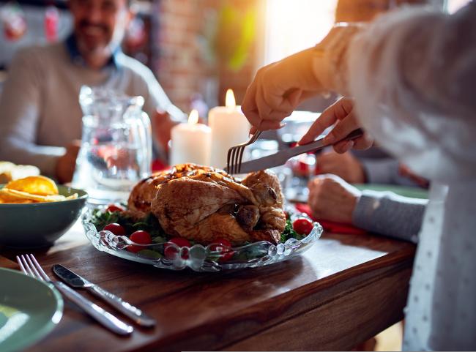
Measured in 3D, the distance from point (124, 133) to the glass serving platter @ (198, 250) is 659 millimetres.
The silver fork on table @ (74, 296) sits 939 millimetres from the camera.
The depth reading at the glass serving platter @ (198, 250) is 993 millimetres.
